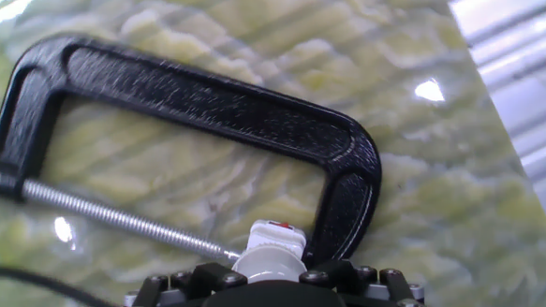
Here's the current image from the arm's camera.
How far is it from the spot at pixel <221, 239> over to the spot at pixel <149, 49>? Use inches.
approx. 6.4 inches
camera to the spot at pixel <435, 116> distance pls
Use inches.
approx. 12.9 inches
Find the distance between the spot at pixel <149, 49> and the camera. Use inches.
approx. 13.3 inches
